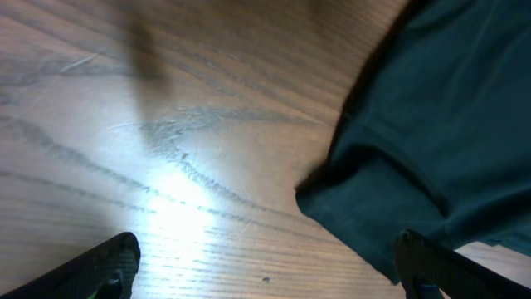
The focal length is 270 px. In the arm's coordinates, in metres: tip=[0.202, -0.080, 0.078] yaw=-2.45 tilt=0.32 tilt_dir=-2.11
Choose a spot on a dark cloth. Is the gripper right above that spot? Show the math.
Dark cloth: at (425, 171)
Spot straight below the gripper: (224, 155)
Gap right in the image ≈ 0.171 m
Gap up in the image ≈ -0.031 m
Image right, in the arm's axes = (cos(yaw), sin(yaw)) = (cos(-2.45), sin(-2.45)) = (-0.770, -0.638)
Image up, in the arm's axes = (-sin(yaw), cos(yaw)) = (0.638, -0.770)
Move = gap right × image right + gap up × image up = 0.171 × (-0.770, -0.638) + (-0.031) × (0.638, -0.770) = (-0.151, -0.085) m
New position = tip + move = (0.202, -0.080) + (-0.151, -0.085) = (0.051, -0.165) m
Distance to move = √((-0.151)² + (-0.085)²) = 0.173 m
Lined up (within 0.02 m)? 0.173 ≥ 0.02, so no
